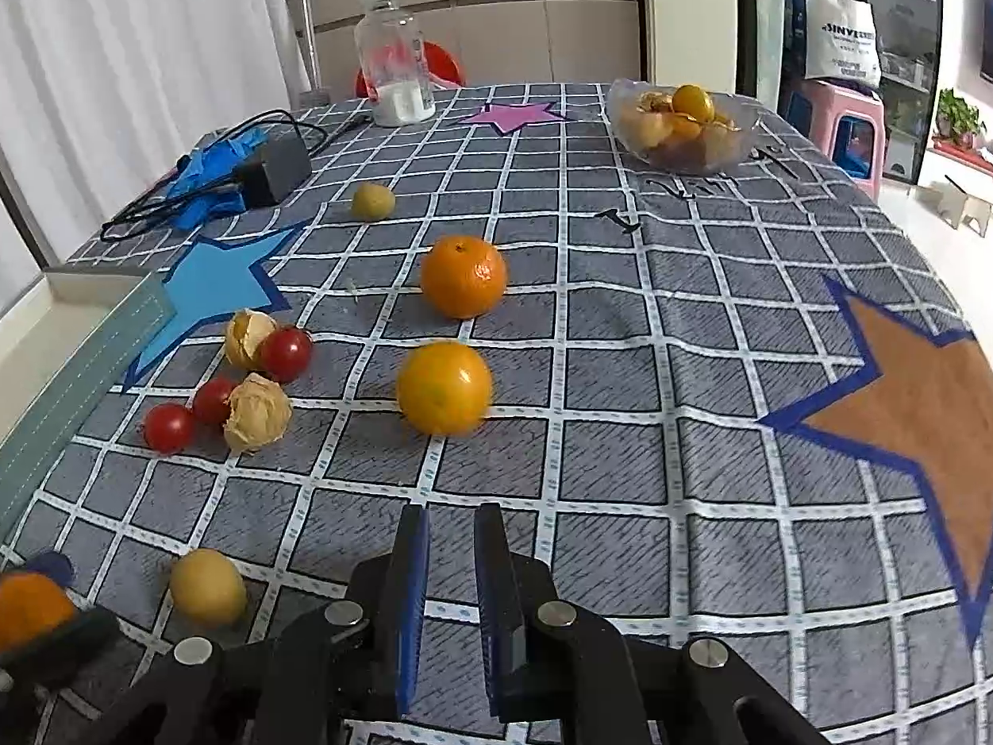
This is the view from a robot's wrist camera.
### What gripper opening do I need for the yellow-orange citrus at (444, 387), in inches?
1.4 in.

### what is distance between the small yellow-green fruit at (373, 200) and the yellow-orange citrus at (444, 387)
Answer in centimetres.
18.7 cm.

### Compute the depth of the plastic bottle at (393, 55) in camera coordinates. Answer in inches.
16.0 in.

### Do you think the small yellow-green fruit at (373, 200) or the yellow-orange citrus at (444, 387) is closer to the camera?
The yellow-orange citrus.

